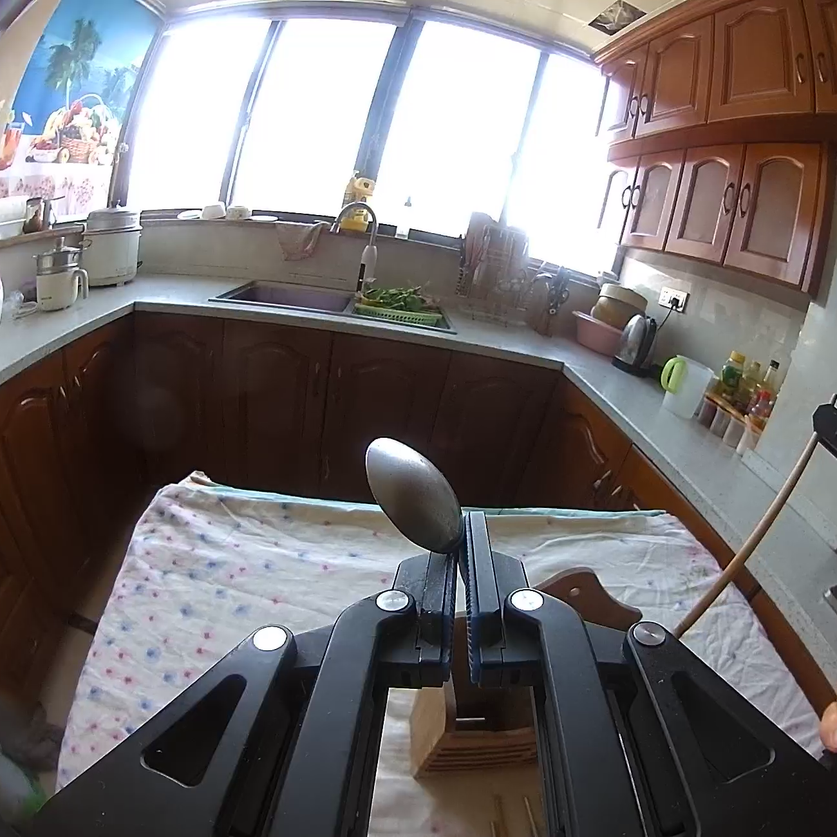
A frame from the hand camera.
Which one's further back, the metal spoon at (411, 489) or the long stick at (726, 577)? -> The long stick, I'd say.
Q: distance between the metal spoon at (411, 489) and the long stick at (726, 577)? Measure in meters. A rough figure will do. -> Estimated: 0.16m.
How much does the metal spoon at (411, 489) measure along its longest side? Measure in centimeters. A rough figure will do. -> Looks like 4cm.
